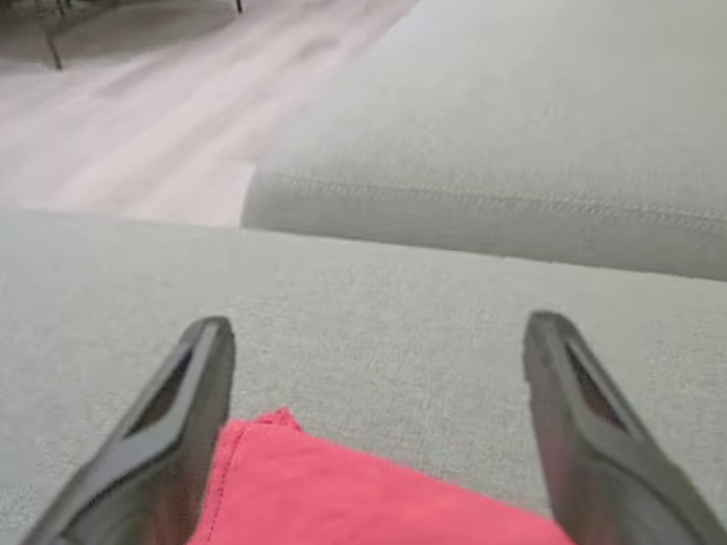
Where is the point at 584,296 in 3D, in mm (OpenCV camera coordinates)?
(128, 14, 423)

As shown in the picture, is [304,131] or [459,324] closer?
[459,324]

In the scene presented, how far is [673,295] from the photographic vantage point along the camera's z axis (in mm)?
418

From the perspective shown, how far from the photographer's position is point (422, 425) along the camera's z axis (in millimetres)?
338

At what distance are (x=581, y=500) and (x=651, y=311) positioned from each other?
34.5cm

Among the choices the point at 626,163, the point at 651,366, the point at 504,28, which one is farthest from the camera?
the point at 504,28

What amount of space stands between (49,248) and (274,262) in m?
0.17

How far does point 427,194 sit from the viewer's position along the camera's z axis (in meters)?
0.64

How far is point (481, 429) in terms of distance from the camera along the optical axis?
0.33 meters

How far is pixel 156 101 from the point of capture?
5.933ft

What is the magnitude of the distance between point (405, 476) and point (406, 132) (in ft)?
1.52

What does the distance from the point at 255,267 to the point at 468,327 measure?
0.490 ft

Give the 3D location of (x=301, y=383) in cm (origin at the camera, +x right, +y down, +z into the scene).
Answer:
(-3.0, 5.5, 37.0)

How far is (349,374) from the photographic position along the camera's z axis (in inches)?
14.70

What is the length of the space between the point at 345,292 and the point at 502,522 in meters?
0.21

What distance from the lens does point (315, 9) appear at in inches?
94.72

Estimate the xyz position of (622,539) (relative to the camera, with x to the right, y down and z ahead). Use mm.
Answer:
(27, 27, 77)

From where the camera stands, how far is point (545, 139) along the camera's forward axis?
64.7 cm

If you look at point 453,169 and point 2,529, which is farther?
point 453,169

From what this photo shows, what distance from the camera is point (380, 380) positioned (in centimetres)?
36.7

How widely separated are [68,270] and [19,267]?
39mm

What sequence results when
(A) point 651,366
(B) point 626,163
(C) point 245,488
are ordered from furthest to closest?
(B) point 626,163, (A) point 651,366, (C) point 245,488
